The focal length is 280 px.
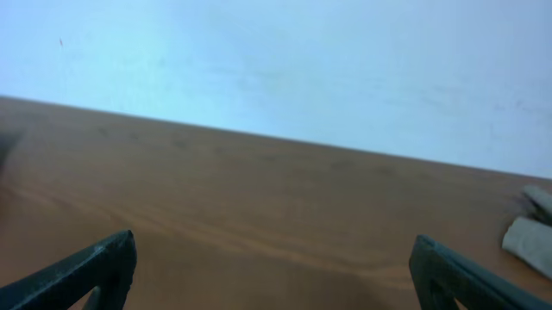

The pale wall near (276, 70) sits 0.574 m from the camera.
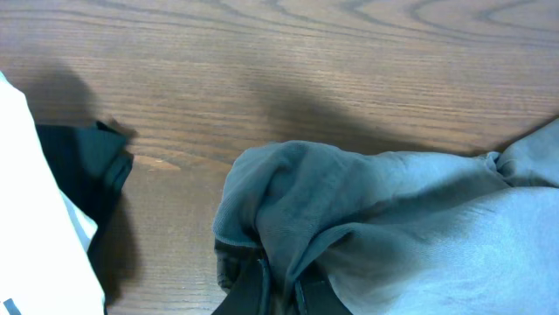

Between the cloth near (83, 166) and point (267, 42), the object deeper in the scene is point (267, 42).
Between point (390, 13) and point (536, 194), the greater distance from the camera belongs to point (390, 13).
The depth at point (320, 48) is 0.370 m.
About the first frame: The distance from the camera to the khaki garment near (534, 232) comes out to 0.358 m.
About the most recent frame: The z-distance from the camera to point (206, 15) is 0.378 m.
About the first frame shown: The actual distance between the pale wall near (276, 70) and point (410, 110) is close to 0.278 m.
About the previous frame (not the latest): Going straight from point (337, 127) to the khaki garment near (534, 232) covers 0.348 m.
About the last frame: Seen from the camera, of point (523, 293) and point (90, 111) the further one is point (90, 111).
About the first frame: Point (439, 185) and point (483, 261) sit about 0.172 m from each other.
